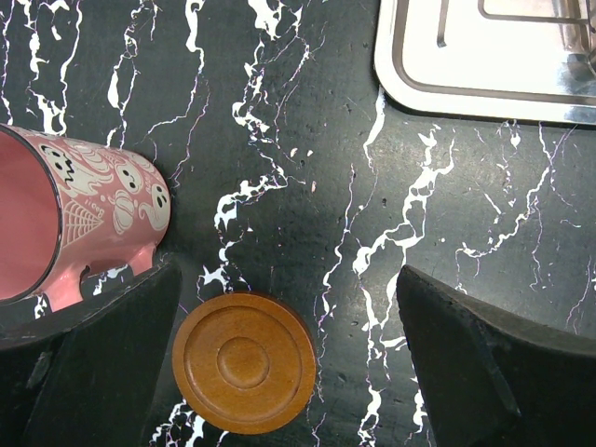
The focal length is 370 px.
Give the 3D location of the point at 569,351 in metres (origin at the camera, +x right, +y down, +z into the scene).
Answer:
(0.048, 0.022, 0.062)

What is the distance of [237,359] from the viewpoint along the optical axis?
27.5cm

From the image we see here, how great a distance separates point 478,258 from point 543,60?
137 mm

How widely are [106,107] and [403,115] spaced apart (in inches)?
8.70

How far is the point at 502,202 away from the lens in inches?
9.76

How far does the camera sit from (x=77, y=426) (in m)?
0.08

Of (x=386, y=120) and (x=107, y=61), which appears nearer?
(x=386, y=120)

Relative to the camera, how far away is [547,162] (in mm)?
242

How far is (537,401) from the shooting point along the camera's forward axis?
66 millimetres

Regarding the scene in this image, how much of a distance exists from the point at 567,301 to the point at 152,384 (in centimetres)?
26.9

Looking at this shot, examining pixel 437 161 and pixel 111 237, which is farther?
pixel 437 161

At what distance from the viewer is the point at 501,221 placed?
24.9 cm

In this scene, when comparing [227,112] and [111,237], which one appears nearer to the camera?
[111,237]

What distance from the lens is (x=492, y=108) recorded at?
0.24m

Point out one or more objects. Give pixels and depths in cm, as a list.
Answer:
- ghost-patterned pink cup (88, 219): 17.8 cm
- bare brown saucer (244, 361): 27.4 cm

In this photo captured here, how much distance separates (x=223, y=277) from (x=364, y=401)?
142mm

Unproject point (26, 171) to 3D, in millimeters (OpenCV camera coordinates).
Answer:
(-163, -33, 222)

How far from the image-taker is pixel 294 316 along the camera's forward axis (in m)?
0.27
